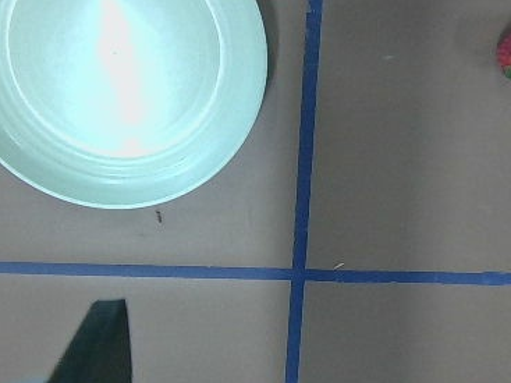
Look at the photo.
Prompt: How far is it from the fingertips to the plate at (106, 36)? Use millimetres.
Response: 301 mm.

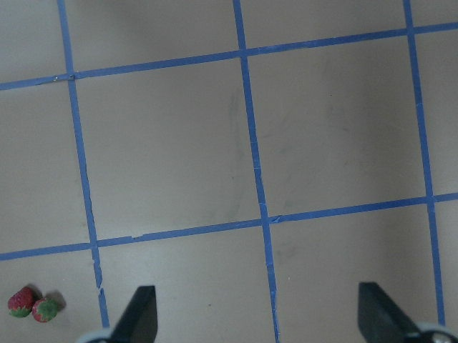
Prompt: How far is it from the fingertips to the strawberry at (21, 301)? Use millimetres.
Response: 428 mm.

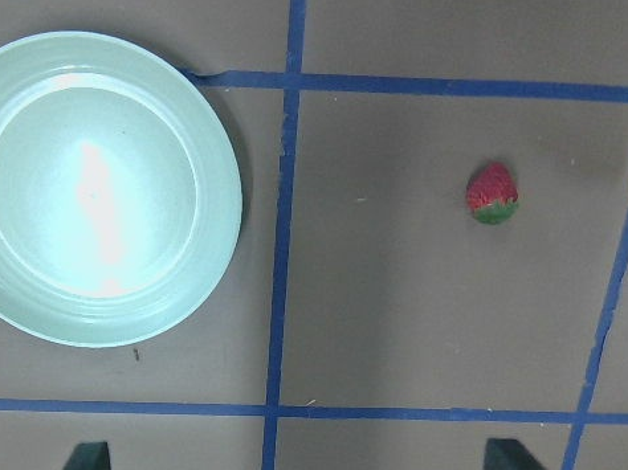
Prompt: How far is it from the fingertips to the strawberry at (493, 192)? Use millimetres.
Response: 290 mm.

